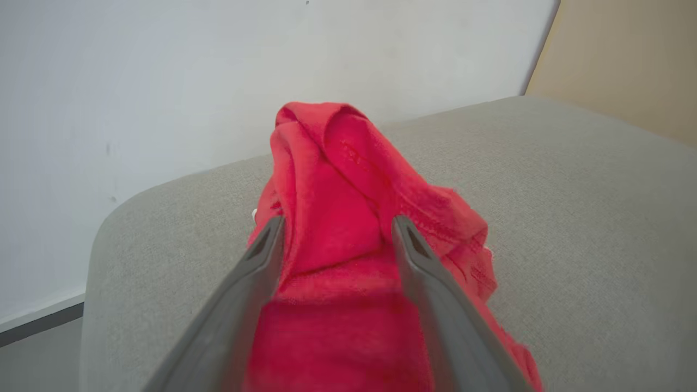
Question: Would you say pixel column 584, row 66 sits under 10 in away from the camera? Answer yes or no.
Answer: No.

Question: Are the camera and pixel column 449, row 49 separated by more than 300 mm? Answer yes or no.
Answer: Yes.

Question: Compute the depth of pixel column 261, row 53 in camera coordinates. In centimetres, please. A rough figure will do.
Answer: 44

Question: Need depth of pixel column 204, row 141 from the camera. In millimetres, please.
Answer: 480

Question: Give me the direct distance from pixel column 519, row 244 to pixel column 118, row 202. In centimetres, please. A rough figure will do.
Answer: 62

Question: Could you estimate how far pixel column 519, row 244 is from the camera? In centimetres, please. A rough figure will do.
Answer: 24

